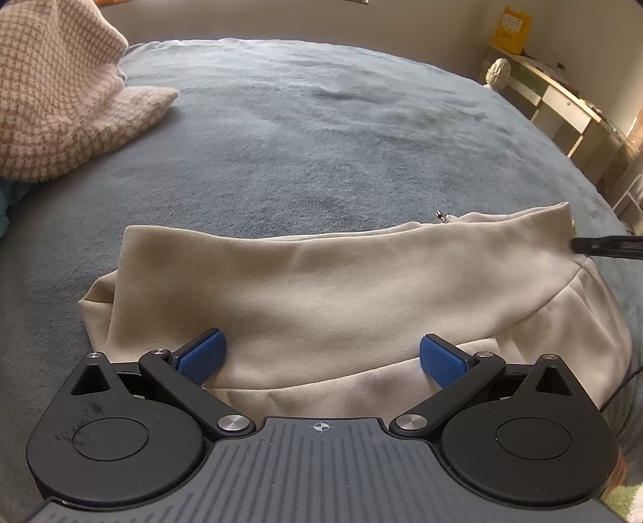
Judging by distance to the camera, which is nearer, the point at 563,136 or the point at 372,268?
the point at 372,268

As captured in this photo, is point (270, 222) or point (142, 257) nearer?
point (142, 257)

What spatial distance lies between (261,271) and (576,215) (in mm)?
520

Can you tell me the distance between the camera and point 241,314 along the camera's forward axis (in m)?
0.15

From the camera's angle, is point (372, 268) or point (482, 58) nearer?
point (372, 268)

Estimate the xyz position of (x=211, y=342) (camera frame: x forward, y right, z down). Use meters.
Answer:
(0.121, -0.048, 0.033)

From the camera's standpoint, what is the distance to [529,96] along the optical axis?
41.16 inches

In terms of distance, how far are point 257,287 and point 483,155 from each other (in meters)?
0.41

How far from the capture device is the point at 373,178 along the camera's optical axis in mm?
286

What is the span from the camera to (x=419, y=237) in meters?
0.20

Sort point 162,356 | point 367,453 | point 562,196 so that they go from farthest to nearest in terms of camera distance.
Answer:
point 562,196 → point 162,356 → point 367,453

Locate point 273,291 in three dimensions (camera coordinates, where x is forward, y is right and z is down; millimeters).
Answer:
(160, -27, 13)

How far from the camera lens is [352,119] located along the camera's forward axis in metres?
0.36

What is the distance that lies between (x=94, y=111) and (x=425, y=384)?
1.306 ft

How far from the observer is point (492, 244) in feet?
0.70

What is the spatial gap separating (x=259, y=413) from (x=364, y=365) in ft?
0.18

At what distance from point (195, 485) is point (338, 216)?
0.22 metres

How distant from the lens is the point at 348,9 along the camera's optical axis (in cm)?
102.8

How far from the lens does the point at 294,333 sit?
0.484ft

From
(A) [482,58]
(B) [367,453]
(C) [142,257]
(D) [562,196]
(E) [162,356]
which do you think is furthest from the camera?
(A) [482,58]

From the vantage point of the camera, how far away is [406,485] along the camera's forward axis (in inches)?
1.70

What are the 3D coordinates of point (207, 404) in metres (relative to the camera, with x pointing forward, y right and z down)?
(0.067, -0.029, 0.036)

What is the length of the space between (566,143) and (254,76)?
1515 mm
